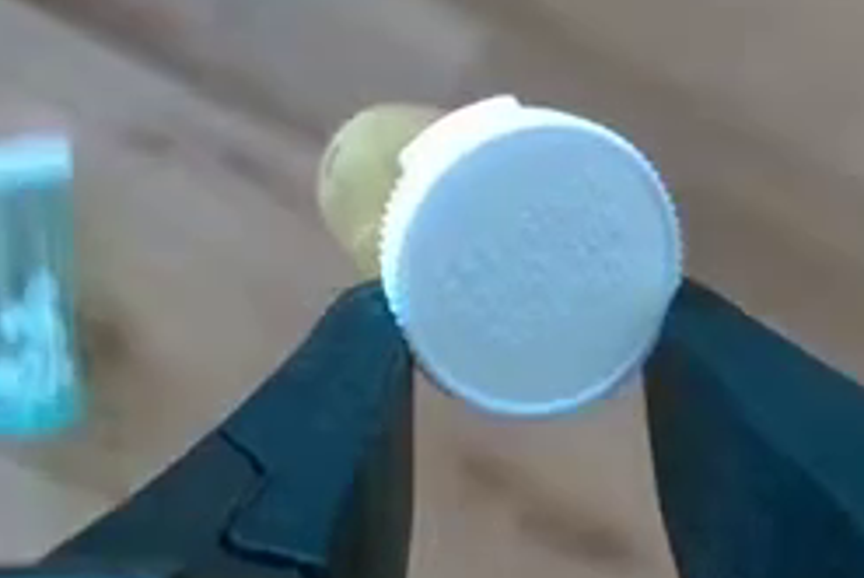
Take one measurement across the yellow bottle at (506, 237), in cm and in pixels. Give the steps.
True size ≈ 2.5 cm
Edge pixels: (394, 314), (634, 151)
Size in the image = √((634 − 394)² + (314 − 151)²) = 290 px
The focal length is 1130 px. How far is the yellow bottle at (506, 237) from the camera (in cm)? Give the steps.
Distance from the camera = focal length × true size / size in the image = 1130 × 2.5 / 290 = 9.7 cm
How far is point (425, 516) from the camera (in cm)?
26.4
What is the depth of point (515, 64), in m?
0.270
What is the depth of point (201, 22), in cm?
27.0
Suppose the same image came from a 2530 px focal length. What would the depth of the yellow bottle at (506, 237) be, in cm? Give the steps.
Distance from the camera = focal length × true size / size in the image = 2530 × 2.5 / 290 = 21.8 cm
